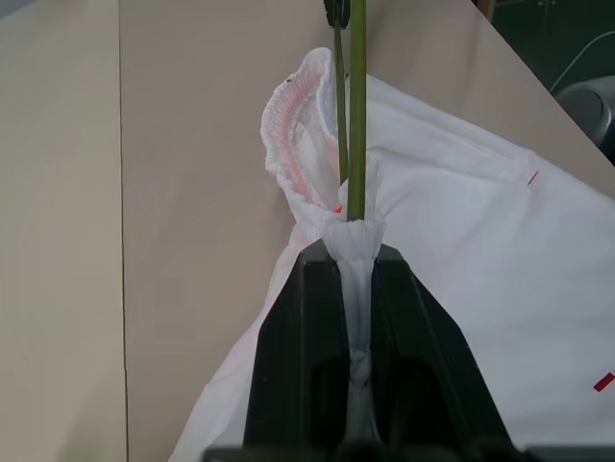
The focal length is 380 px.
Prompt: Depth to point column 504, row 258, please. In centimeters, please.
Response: 23 centimeters

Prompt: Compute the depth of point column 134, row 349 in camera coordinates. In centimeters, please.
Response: 27 centimeters

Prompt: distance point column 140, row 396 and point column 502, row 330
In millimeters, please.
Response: 237 millimeters

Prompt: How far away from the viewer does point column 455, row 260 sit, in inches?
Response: 9 inches

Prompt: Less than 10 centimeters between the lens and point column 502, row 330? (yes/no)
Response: no

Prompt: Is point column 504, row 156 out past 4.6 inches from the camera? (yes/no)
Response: yes

